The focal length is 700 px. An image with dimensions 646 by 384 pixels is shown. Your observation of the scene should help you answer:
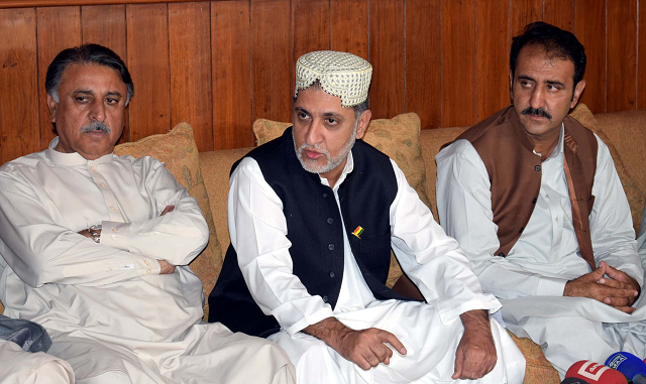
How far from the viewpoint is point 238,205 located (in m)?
2.38

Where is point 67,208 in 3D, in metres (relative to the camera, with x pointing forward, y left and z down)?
(2.35, 0.86, 0.05)

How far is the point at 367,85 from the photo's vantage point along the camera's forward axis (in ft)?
8.11

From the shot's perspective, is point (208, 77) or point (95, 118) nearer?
point (95, 118)

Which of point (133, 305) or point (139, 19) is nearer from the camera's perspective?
point (133, 305)

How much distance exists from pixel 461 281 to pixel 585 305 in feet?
1.74

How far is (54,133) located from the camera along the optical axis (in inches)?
116

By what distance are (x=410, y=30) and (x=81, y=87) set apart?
71.6 inches

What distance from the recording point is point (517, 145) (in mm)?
2863

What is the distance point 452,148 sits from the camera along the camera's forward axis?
9.52 feet

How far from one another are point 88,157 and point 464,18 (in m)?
2.21

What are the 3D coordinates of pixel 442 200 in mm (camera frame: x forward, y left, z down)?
(2887, -491, 33)

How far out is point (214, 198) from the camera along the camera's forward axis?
2945mm

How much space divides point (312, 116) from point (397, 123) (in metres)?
0.92

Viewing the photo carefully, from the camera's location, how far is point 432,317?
2375mm

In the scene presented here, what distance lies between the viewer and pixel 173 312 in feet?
7.58

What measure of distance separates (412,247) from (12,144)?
65.6 inches

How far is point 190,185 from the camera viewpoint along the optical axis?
279 centimetres

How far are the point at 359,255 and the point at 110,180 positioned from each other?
93 centimetres

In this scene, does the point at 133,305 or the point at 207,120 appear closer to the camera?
the point at 133,305

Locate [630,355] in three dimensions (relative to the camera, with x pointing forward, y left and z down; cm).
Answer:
(227, -99, 53)
